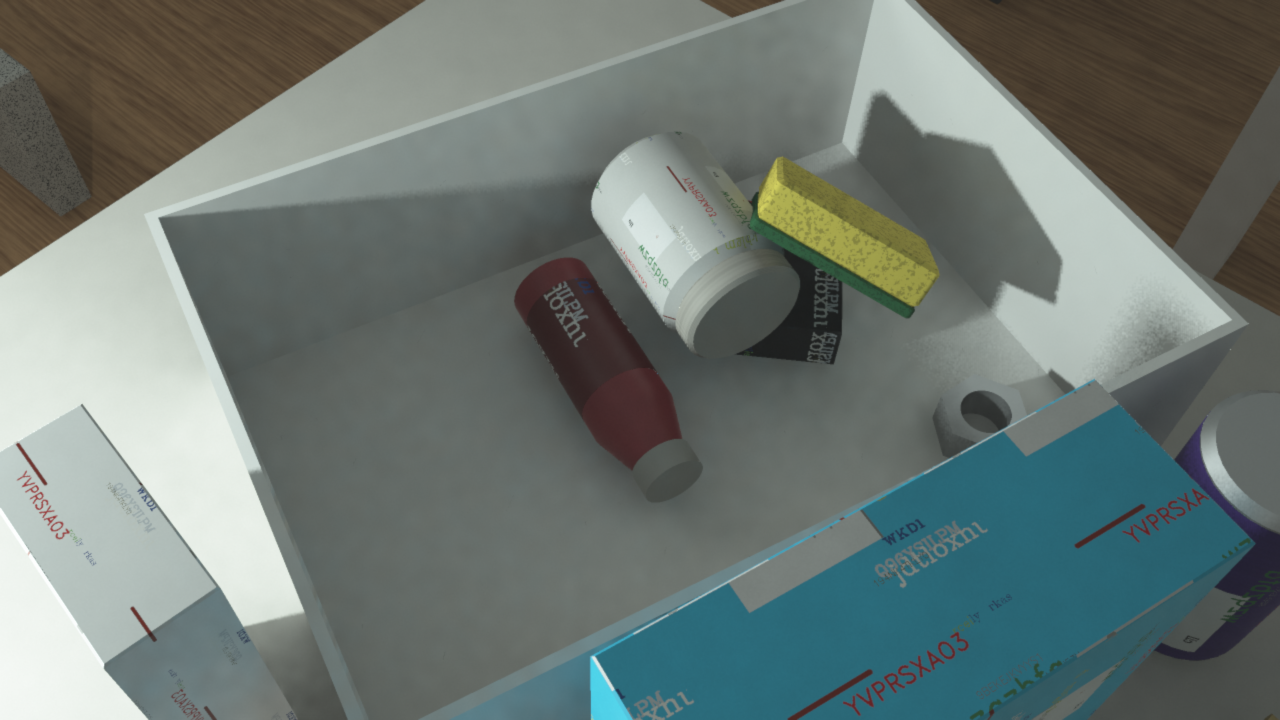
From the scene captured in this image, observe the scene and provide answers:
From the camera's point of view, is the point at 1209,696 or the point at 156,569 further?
the point at 1209,696

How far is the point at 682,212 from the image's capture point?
21.73 inches

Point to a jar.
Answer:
(693, 245)

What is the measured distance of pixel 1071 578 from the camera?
0.303m

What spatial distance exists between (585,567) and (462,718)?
0.528 ft

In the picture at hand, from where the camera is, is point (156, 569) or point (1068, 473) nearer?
point (1068, 473)

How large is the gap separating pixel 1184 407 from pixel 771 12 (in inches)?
10.63

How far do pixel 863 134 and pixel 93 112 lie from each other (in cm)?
169.2

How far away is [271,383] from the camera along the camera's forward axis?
1.972 feet

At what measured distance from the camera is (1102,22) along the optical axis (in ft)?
7.247

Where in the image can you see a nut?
(974,401)

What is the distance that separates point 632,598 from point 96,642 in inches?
9.97

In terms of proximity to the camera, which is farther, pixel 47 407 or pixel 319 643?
pixel 47 407

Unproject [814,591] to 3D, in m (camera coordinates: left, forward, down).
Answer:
(-0.043, 0.299, 0.058)

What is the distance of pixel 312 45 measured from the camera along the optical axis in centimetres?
211.1

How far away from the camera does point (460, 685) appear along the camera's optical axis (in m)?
0.513

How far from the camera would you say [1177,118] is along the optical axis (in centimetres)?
206.3

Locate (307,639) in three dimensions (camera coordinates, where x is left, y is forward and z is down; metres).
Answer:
(0.145, 0.526, 0.122)

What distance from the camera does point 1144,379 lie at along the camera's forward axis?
47.8 centimetres
